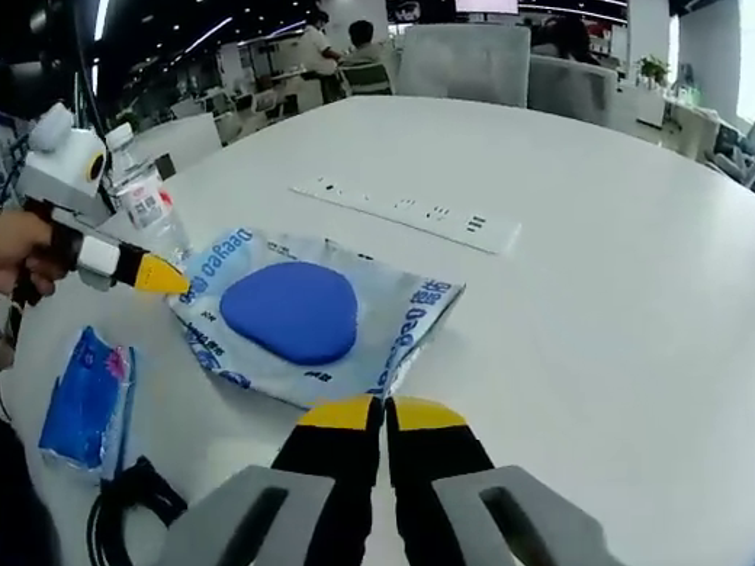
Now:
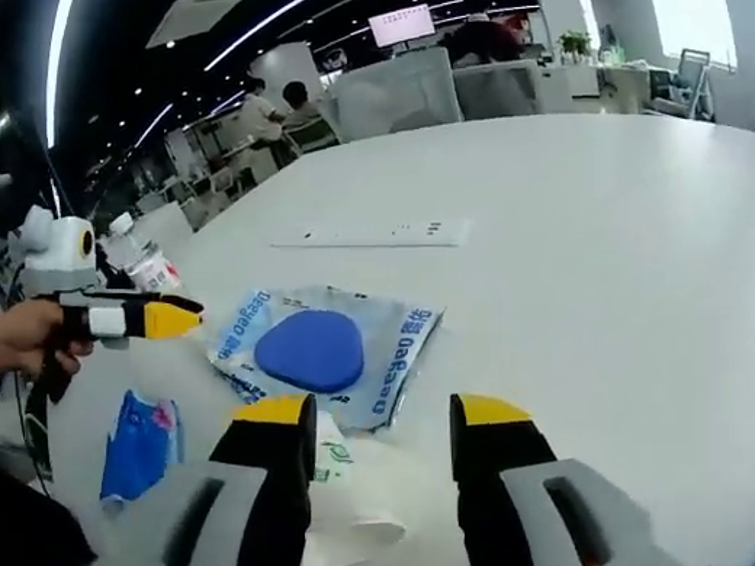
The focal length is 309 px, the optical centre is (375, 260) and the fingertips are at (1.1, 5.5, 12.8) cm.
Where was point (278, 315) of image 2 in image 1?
[259, 261]
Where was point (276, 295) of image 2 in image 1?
[259, 236]
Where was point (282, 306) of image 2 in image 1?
[266, 252]
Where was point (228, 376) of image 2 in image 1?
[185, 324]
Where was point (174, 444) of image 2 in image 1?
[123, 398]
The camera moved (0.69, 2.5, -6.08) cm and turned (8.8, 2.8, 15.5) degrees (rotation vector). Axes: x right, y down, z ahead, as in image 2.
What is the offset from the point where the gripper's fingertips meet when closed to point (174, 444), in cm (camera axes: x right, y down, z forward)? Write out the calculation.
Same point in image 1: (123, 398)
Lens distortion: too large to triangulate
Depth ≈ 19.6 cm
Right of the camera ≈ -18.1 cm
Down from the camera ≈ 16.7 cm
Offset = (right, down, depth) - fingertips = (-18.1, 16.7, 19.6) - (1.1, 5.5, 12.8) = (-19.2, 11.2, 6.8) cm
Between the fingers? no
